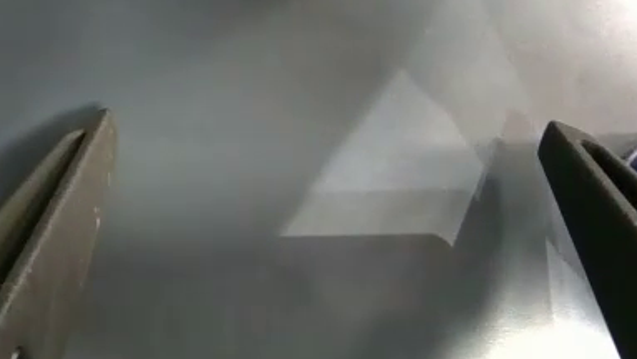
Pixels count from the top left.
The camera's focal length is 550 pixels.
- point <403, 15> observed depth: 14.4 centimeters
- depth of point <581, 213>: 11.3 centimeters
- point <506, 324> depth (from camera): 13.5 centimeters
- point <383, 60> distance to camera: 14.3 centimeters
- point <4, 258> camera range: 8.7 centimeters
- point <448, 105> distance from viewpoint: 14.2 centimeters
